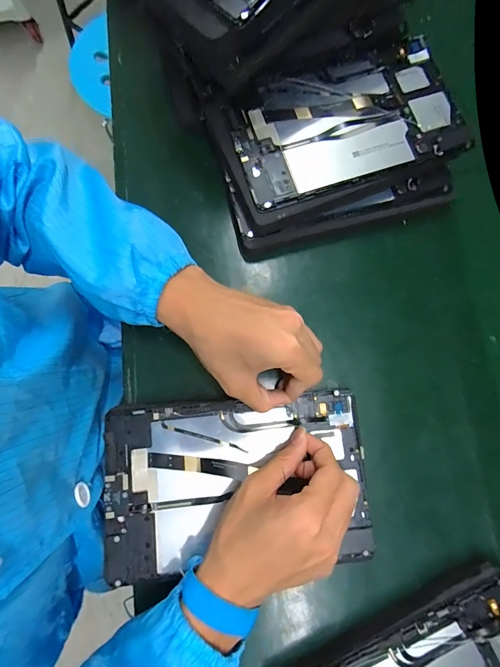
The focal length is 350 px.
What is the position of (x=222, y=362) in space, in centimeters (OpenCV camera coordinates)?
(-2.3, 2.4, 29.1)

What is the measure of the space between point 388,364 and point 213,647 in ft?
0.946

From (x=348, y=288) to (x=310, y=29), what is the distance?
0.252 meters

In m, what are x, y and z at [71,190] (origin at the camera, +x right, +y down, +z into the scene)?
(-0.149, -0.119, 0.290)

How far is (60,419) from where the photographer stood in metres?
0.263

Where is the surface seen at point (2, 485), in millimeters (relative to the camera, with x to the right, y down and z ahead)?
(-136, 84, 192)

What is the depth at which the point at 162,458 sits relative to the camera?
33.0 centimetres

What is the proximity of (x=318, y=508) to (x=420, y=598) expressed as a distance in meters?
0.163

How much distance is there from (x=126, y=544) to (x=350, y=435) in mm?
228

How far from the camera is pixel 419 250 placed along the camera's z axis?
0.386 m

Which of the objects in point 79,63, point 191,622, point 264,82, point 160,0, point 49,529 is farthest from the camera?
point 79,63

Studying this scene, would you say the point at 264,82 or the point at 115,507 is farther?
the point at 264,82

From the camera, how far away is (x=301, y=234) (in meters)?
0.378

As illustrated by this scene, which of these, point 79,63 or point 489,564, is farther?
point 79,63

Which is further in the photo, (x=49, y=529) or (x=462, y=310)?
(x=462, y=310)

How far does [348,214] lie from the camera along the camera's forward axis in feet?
1.245

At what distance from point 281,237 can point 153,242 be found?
0.144 meters

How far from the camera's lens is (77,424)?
0.940ft

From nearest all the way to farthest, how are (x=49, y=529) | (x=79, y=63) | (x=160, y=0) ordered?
(x=49, y=529) < (x=160, y=0) < (x=79, y=63)

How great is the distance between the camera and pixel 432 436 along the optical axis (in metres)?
0.353

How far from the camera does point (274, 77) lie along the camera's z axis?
1.179 ft

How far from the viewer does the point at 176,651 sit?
246mm

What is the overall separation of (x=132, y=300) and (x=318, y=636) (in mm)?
348
